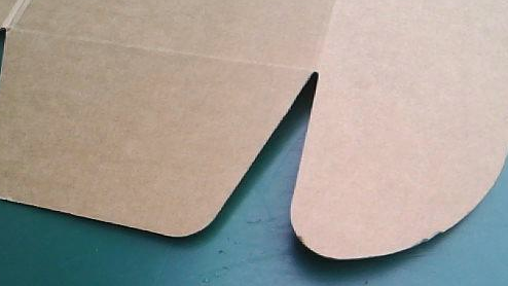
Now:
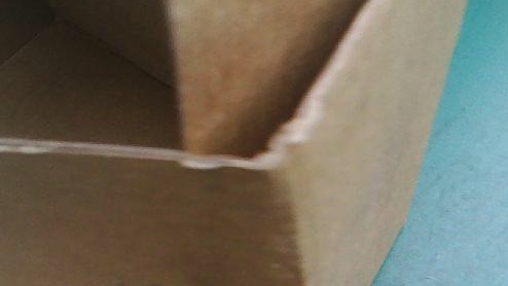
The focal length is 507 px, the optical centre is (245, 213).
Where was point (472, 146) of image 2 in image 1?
out of view
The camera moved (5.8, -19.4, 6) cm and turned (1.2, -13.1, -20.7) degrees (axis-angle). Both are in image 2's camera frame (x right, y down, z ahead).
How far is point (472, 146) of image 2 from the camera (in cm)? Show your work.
In image 1: out of view, so can't triangulate
Depth by eye ≈ 27.9 cm
